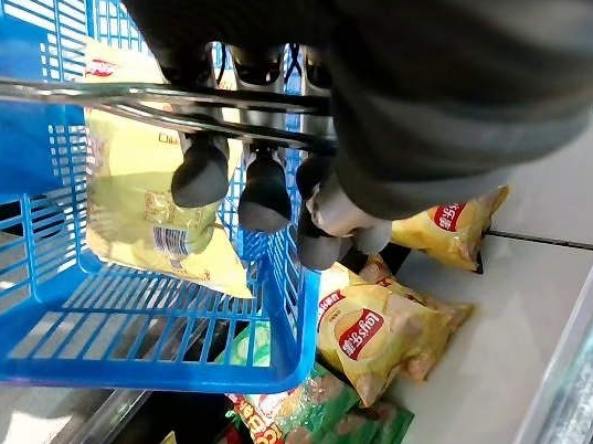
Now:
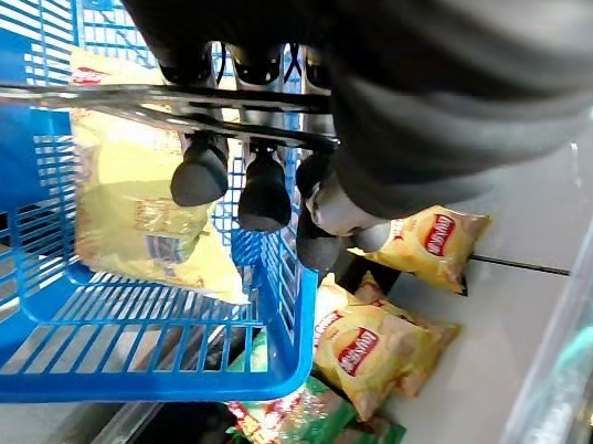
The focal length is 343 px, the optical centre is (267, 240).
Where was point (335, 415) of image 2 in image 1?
[336, 401]
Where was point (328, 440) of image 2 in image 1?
[329, 426]
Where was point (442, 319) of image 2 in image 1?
[454, 299]
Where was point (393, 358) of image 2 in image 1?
[399, 341]
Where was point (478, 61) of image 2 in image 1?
on the gripper
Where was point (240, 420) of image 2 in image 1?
[235, 405]
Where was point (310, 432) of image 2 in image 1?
[309, 418]
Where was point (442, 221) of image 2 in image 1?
hidden
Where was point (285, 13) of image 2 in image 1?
on the gripper
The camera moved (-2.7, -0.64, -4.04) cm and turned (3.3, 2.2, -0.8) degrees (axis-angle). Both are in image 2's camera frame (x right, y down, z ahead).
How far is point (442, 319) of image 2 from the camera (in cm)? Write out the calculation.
Same point in image 1: (454, 299)
Lens distortion: small
With the camera's turn undone = (454, 299) rotated by (-3.3, -2.2, 0.8) degrees = (438, 321)
Shift in x = 438 - 442 = -4 px, too small to triangulate
Depth: about 66.3 cm
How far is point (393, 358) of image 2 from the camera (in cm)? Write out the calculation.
Same point in image 1: (399, 341)
Lens distortion: small
With the camera's turn undone = (399, 341) rotated by (-3.3, -2.2, 0.8) degrees = (385, 363)
Shift in x = 385 - 393 = -8 px, too small to triangulate
Depth: about 54.7 cm
